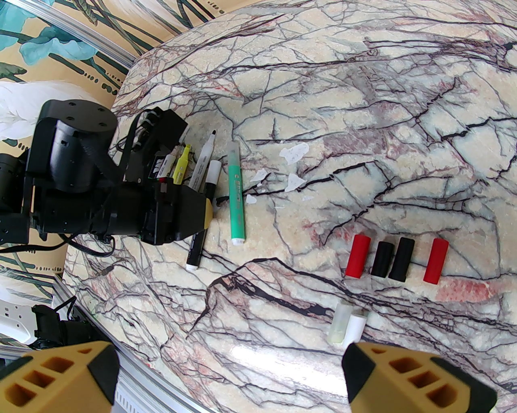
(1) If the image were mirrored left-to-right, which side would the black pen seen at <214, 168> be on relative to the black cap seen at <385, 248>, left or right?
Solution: right
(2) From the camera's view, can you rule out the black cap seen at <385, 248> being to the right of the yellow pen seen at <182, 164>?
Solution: no
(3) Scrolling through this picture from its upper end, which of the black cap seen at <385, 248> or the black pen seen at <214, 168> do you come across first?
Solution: the black pen
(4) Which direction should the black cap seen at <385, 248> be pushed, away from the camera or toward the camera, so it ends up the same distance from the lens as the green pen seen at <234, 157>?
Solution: away from the camera
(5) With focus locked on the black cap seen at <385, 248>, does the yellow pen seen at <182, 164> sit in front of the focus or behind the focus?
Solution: behind the focus
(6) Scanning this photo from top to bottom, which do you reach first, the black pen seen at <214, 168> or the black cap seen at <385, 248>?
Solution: the black pen
